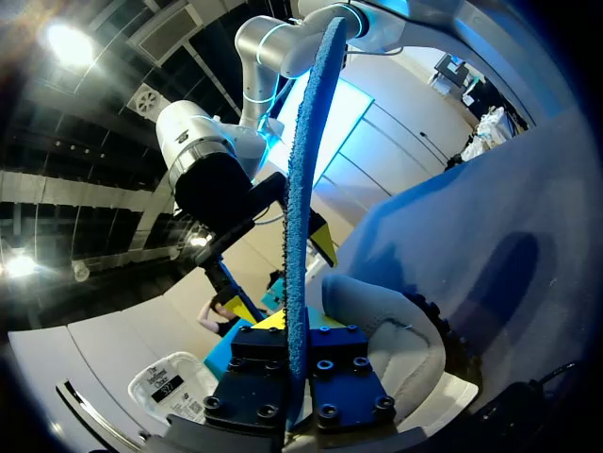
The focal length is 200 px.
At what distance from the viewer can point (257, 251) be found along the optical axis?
247.8cm

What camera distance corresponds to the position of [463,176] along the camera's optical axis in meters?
0.26

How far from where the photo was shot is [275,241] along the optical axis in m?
2.40

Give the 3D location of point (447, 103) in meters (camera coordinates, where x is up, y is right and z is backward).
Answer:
(1.651, 1.904, -1.634)

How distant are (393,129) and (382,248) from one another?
6.935ft

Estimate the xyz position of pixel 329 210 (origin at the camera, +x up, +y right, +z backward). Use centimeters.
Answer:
(22.4, 32.7, -218.9)

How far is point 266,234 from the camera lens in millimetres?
2408

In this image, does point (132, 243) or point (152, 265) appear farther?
point (152, 265)

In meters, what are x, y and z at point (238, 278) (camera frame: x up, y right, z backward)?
(-0.648, -0.830, -2.575)

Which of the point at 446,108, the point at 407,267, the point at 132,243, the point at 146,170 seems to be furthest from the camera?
the point at 132,243

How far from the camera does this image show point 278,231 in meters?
2.37

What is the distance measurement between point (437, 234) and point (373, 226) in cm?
40.3

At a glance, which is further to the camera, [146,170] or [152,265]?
[152,265]

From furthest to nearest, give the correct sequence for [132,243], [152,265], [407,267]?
[152,265] → [132,243] → [407,267]

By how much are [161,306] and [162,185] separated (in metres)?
3.87

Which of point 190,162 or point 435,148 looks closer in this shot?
point 190,162

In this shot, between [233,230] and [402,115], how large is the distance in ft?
8.20

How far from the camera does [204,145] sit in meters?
0.15

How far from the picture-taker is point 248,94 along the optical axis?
456mm

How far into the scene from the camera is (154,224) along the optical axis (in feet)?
15.22

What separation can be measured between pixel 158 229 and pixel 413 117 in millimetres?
6466

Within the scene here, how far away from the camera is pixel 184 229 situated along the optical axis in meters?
5.85

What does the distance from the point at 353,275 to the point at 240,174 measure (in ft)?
1.29
